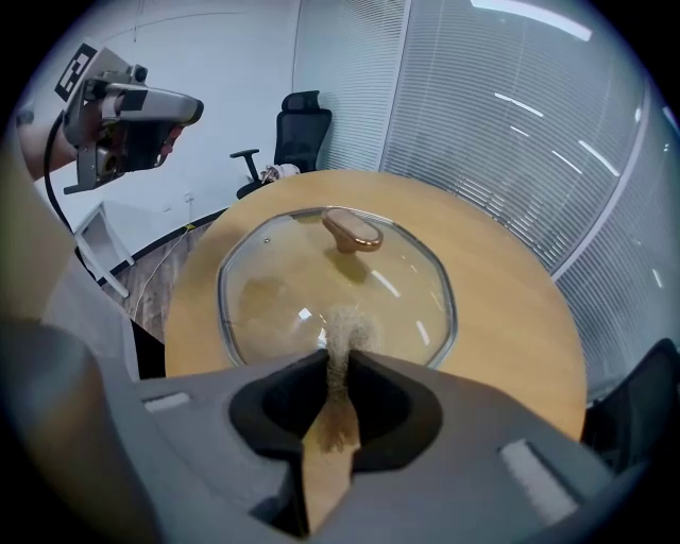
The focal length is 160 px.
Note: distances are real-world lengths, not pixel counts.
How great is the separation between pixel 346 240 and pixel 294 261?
9.3 cm

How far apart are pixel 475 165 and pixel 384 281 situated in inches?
31.22

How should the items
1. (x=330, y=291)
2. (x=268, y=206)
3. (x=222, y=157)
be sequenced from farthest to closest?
(x=222, y=157), (x=268, y=206), (x=330, y=291)

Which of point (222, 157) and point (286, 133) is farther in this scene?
point (222, 157)

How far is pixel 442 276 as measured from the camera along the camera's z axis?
223mm

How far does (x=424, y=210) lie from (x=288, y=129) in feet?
4.439

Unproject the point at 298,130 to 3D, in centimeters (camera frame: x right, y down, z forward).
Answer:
(-34.3, -111.0, 100.4)

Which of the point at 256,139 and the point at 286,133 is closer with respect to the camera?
the point at 286,133

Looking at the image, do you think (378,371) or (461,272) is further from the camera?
(461,272)

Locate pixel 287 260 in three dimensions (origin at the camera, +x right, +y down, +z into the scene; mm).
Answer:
(-72, -13, 208)

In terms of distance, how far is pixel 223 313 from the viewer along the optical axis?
0.146m

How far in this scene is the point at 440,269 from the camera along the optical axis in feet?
0.767

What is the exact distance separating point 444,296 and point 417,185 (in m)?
0.575

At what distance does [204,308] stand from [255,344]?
7.8 cm

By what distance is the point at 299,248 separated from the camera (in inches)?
8.93

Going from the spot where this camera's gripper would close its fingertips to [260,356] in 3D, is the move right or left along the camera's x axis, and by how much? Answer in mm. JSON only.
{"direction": "left", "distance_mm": 66}

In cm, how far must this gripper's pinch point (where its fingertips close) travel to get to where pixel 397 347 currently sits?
7.9

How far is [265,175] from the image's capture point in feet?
3.687

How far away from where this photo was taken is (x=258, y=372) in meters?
0.065

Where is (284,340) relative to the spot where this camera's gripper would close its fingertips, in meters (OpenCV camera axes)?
(-0.047, 0.013, 0.034)

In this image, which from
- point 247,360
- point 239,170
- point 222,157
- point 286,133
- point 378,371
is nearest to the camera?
point 378,371

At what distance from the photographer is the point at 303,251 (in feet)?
0.732

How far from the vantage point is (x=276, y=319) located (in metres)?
0.153

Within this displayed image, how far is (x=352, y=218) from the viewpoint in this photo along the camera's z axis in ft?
0.526

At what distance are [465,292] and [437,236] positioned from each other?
145 mm

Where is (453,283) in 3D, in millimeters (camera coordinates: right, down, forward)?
(172, 19, 219)

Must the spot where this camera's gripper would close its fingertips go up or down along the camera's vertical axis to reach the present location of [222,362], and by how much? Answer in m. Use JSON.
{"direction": "down", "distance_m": 0.031}
